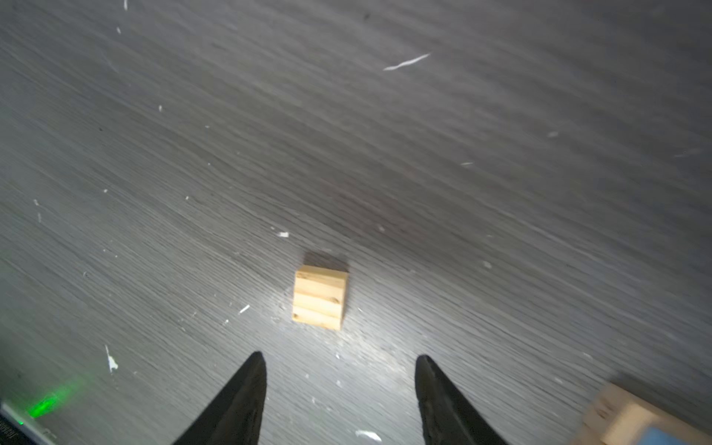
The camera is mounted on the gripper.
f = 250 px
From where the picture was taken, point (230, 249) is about 0.168m away.
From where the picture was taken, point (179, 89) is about 0.163m away.
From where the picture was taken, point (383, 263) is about 0.150m away.
